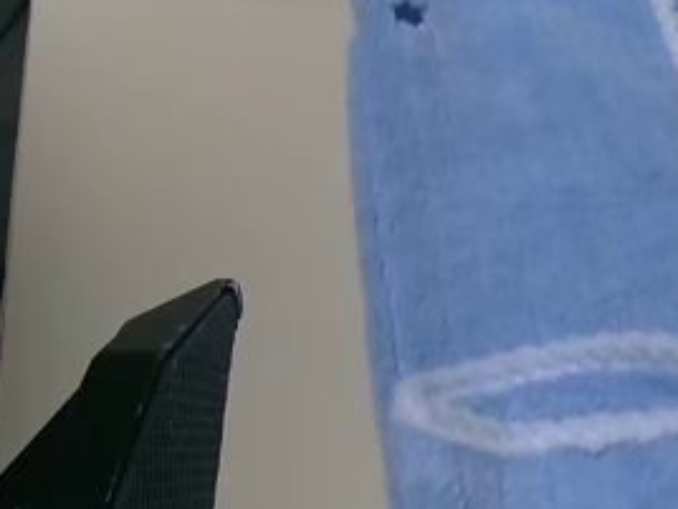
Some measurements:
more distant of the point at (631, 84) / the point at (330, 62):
The point at (330, 62)
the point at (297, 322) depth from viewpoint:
297 millimetres
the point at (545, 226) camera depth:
264 millimetres
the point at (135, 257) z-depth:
314 millimetres
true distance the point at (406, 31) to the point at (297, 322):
93 millimetres
